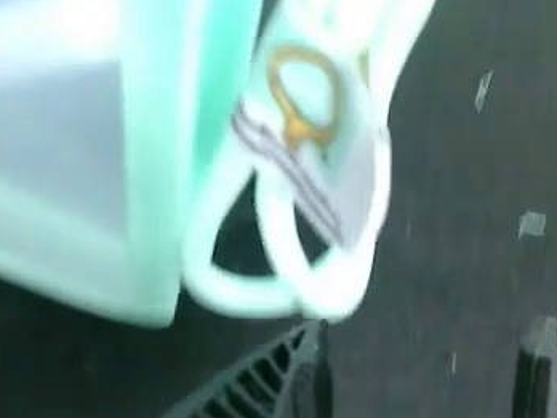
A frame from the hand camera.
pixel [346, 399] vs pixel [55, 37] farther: pixel [55, 37]
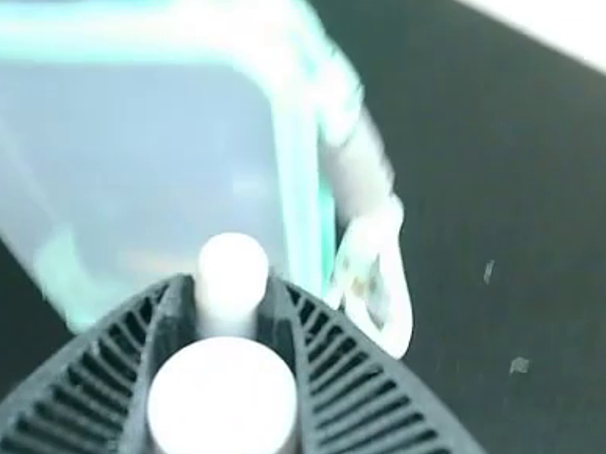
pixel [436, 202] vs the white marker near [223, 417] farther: pixel [436, 202]
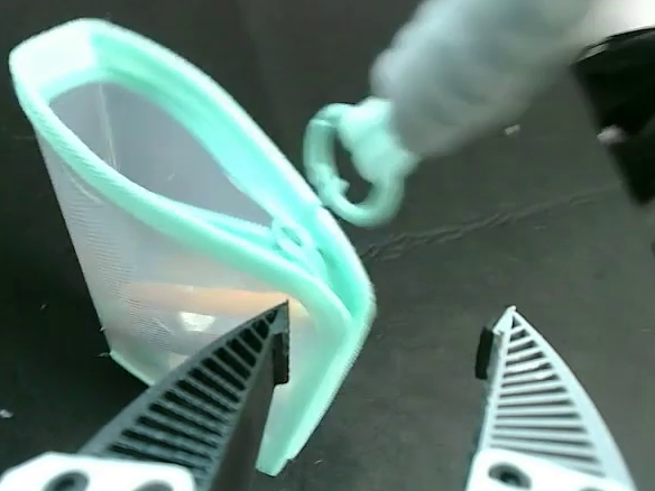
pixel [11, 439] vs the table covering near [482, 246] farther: the table covering near [482, 246]
